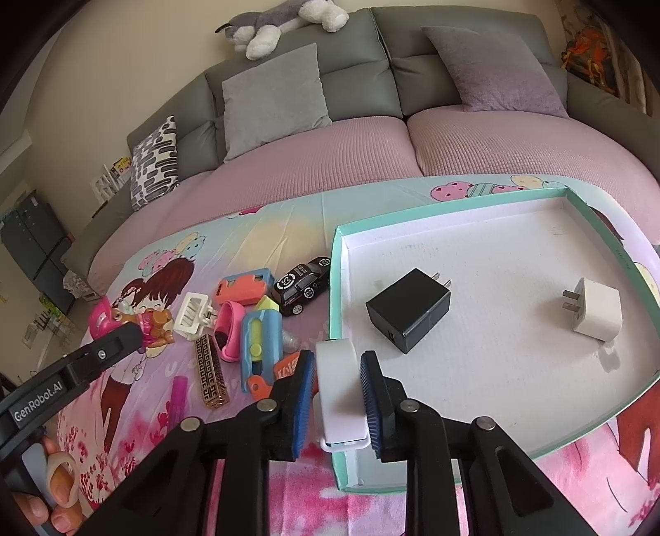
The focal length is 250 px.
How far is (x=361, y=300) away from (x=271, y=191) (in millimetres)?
356

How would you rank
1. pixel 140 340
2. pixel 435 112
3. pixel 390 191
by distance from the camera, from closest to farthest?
pixel 140 340, pixel 390 191, pixel 435 112

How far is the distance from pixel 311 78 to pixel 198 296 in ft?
2.640

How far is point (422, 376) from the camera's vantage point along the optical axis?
16.4 cm

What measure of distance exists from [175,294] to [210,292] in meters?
0.083

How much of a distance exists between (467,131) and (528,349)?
0.492 metres

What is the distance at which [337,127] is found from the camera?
0.646 metres

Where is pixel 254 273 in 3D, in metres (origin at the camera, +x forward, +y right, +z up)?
(0.272, -0.089, 0.020)

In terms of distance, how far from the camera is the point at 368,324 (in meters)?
0.205

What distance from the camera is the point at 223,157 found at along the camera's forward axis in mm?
933

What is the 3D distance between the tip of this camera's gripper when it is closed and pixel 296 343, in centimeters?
9.1

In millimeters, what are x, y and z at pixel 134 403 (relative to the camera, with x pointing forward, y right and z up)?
(224, -255, -143)

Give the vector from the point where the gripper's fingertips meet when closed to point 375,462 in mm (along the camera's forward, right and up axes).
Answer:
(8, 26, -76)

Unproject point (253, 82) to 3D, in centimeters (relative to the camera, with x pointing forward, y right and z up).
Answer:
(64.1, -28.8, 74.6)

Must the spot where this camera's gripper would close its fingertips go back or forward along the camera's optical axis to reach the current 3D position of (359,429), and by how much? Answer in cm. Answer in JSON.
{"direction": "back", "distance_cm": 2.6}

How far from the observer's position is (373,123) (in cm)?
62.7

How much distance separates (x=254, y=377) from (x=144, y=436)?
18.0 cm

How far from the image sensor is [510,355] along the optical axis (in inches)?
5.77

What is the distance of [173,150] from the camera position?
864 millimetres

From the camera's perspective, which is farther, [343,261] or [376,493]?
[343,261]

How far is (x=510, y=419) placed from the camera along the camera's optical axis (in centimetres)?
12.1

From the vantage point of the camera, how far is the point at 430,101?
2.077ft

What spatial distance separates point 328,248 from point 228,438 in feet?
0.777

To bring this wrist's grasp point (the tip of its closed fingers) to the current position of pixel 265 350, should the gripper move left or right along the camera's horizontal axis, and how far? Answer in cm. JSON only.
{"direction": "left", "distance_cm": 5.6}

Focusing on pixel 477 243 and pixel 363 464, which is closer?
pixel 363 464

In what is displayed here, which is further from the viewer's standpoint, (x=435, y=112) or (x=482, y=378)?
(x=435, y=112)

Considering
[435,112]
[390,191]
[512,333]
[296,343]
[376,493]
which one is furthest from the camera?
[435,112]
